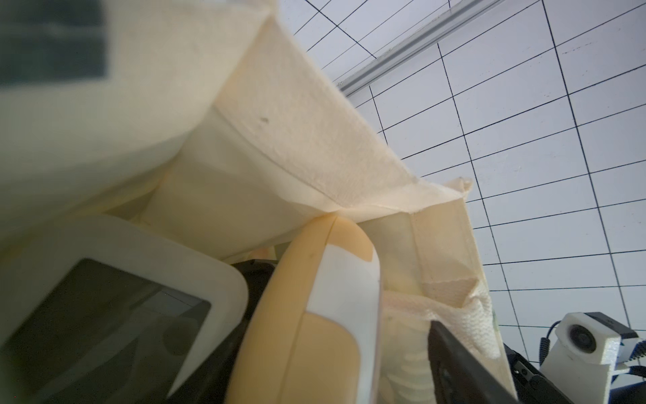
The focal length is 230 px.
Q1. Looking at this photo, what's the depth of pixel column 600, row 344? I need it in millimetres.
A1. 196 millimetres

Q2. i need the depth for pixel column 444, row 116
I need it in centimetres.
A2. 49.9 centimetres

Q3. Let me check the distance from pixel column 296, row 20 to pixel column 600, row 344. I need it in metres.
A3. 0.483 metres

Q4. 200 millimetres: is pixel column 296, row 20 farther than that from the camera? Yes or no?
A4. Yes

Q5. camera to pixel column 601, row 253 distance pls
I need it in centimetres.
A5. 41.1 centimetres

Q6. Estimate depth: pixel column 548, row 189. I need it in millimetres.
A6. 431 millimetres

